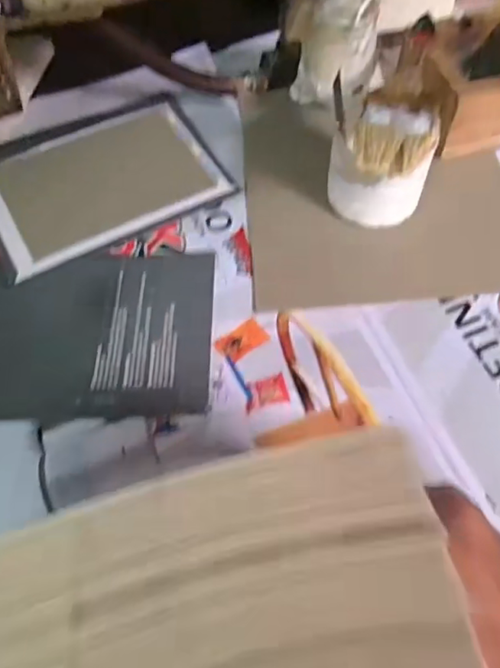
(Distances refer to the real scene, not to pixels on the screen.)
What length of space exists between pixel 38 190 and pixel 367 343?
1.621ft

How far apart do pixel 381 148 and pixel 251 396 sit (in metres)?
0.21

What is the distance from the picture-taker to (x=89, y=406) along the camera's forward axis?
17.30 inches

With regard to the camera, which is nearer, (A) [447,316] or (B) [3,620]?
(B) [3,620]

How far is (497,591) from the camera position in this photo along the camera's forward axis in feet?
0.77

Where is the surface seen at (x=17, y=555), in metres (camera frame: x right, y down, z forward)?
(-0.059, 0.055, 0.153)

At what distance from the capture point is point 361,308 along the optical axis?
468mm

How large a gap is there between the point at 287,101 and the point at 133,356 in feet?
0.97

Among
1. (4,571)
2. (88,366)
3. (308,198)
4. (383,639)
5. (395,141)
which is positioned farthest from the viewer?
(308,198)

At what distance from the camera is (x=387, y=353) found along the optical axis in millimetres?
441

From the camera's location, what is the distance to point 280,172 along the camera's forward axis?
54.2cm

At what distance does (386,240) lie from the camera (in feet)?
1.68

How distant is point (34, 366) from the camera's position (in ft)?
1.50

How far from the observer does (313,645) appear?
5.13 inches

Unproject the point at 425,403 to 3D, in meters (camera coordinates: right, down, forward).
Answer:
(0.133, 0.052, 0.422)

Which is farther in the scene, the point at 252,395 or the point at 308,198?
the point at 308,198

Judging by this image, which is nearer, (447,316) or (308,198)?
(447,316)

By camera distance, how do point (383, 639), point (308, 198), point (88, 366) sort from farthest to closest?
point (308, 198), point (88, 366), point (383, 639)

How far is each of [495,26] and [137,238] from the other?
41.4 cm

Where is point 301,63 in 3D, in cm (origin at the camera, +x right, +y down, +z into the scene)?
(4.9, -26.0, 51.0)

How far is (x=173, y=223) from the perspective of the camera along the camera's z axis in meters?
0.52

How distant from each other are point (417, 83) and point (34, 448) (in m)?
0.42

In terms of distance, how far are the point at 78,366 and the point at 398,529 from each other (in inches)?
14.01
